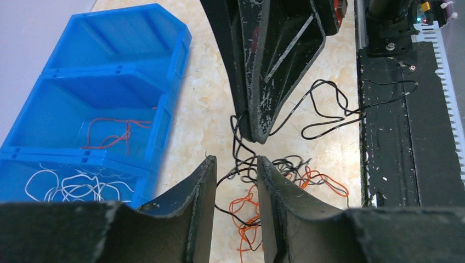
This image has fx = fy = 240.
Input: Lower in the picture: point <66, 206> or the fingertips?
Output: point <66, 206>
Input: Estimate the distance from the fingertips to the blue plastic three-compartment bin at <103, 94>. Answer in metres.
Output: 0.408 m
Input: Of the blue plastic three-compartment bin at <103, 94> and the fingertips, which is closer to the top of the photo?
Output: the blue plastic three-compartment bin at <103, 94>
